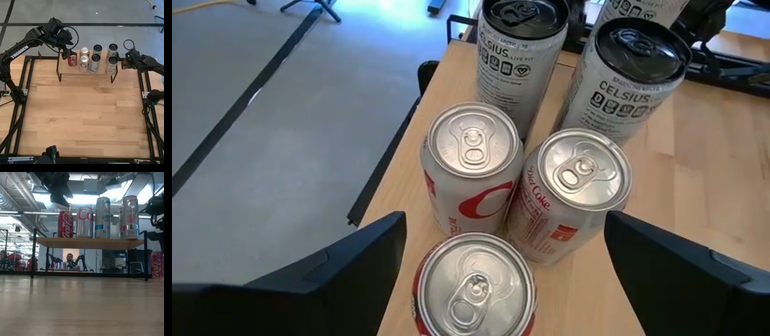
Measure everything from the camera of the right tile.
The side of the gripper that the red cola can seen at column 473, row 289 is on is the left.
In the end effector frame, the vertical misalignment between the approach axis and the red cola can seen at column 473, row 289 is 0.041 m down.
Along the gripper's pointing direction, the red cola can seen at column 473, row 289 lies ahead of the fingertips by 0.013 m.
